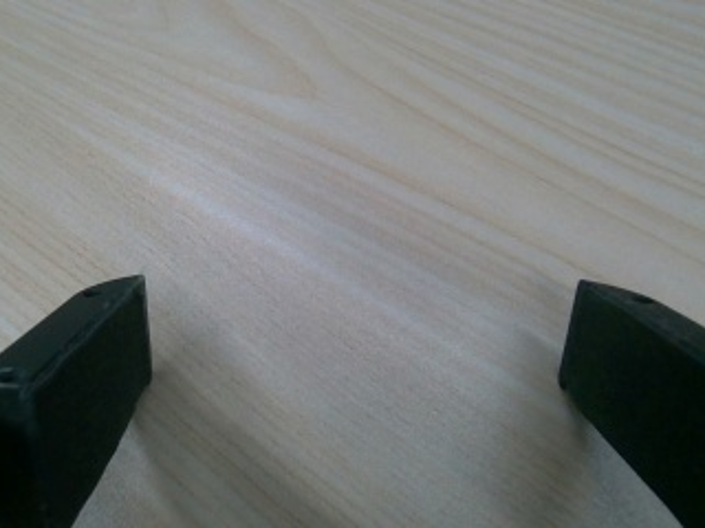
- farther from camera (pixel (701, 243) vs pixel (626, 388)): pixel (701, 243)
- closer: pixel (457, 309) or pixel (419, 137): pixel (457, 309)
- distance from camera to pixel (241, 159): 126 millimetres
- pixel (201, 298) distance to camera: 107 millimetres
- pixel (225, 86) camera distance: 138 millimetres
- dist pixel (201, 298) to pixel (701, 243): 121 millimetres
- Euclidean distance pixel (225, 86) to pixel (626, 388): 123 millimetres
